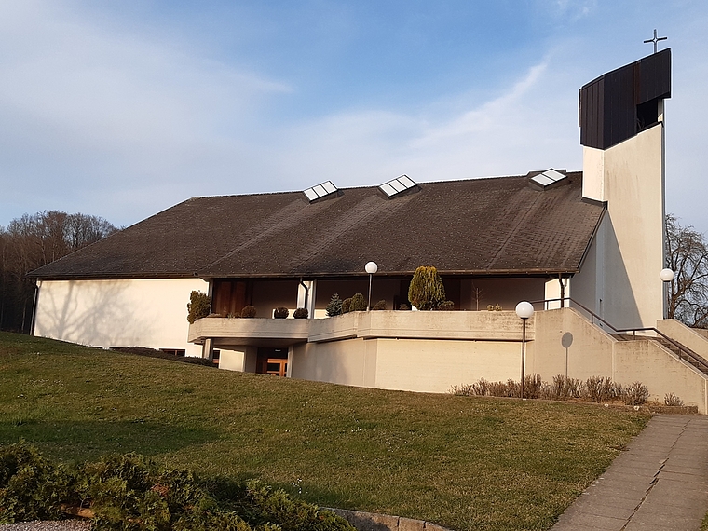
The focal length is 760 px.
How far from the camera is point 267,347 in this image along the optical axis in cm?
2800

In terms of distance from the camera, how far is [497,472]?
9.72 metres

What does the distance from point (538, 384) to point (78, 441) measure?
10.3 m

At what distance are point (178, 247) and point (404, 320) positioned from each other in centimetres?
1343

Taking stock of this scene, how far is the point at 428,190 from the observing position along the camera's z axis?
3291cm

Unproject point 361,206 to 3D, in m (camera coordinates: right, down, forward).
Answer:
(0.34, -2.54, 32.59)

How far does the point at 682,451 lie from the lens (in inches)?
439

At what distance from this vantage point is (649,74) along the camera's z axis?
27062 mm

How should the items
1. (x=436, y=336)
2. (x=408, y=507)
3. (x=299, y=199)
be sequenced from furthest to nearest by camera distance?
(x=299, y=199), (x=436, y=336), (x=408, y=507)

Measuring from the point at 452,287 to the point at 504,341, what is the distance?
5624 millimetres

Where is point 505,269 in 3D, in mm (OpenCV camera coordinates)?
(4459, 123, 22375)

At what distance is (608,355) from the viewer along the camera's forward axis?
1684cm

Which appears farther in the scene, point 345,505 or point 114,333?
point 114,333

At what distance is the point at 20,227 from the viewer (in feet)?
193

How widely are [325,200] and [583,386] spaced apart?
65.1ft

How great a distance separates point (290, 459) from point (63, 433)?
431 cm

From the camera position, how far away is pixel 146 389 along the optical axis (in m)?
15.8

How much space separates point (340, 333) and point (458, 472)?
44.3ft

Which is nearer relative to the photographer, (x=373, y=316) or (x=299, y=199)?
(x=373, y=316)

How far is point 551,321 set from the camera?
19.0 meters

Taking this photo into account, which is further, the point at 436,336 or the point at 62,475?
the point at 436,336

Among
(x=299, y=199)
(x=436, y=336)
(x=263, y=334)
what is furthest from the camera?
(x=299, y=199)

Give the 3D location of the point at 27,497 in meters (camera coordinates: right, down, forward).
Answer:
(-2.93, 2.08, 6.81)
